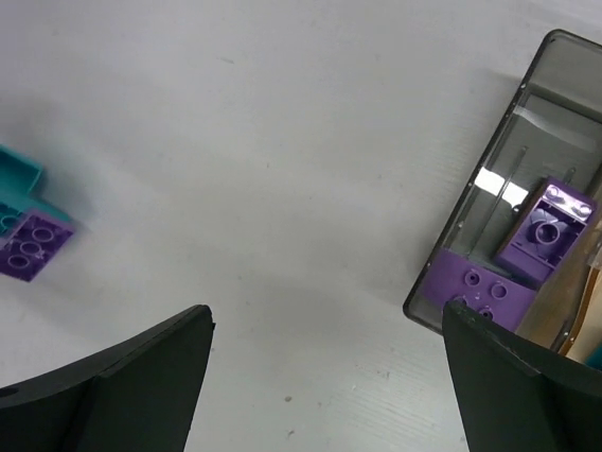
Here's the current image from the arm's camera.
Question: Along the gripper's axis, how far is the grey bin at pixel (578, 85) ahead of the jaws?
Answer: 139 mm

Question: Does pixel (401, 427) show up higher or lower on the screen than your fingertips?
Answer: lower

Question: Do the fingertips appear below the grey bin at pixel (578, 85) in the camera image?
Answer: yes

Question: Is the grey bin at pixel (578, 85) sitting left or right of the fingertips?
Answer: right

